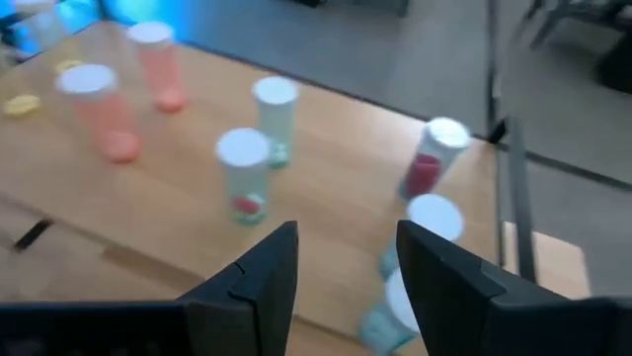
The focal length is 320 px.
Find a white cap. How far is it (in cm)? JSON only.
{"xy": [433, 212], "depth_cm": 15.4}
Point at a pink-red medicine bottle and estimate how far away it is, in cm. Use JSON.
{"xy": [150, 35], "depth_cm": 21.2}
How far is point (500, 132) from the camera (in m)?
0.273
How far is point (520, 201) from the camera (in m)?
0.206
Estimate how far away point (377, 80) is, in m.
2.081
